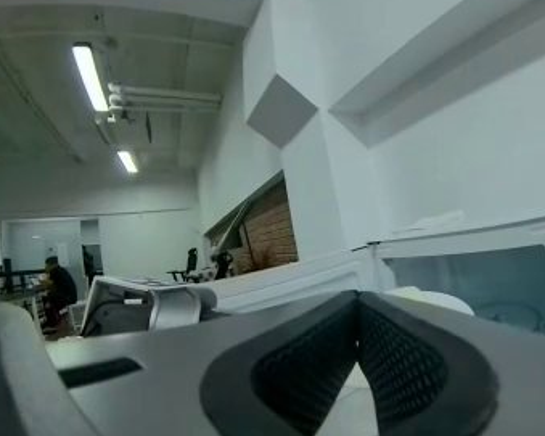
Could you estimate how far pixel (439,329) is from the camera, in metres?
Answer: About 0.066 metres from the camera.
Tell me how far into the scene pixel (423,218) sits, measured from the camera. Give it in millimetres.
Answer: Depth: 653 millimetres.
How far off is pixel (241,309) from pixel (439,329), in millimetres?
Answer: My estimate is 316 millimetres.
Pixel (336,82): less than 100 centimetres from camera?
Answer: yes
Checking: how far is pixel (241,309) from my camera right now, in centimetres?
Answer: Roughly 35.4 centimetres.
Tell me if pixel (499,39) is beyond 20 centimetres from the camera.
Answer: yes
